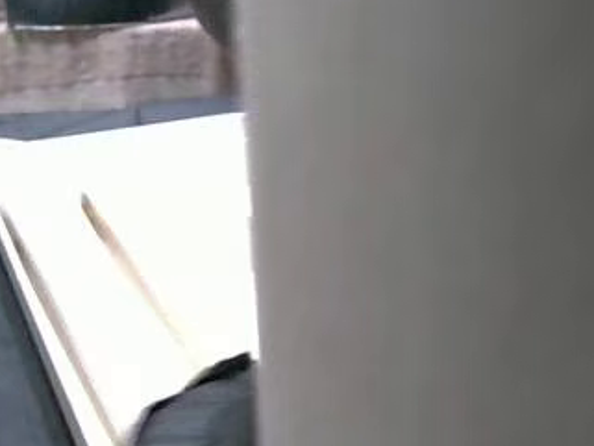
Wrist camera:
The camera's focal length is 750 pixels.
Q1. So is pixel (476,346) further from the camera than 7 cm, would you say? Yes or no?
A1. No

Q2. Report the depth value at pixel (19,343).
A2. I'd say 36.9 cm.

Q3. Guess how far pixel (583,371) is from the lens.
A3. 4.6 cm or so.

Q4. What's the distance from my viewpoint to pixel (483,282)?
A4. I'd estimate 4.6 cm.

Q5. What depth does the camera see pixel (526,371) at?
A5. Close to 4.7 cm.

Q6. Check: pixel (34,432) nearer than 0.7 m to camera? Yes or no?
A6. Yes

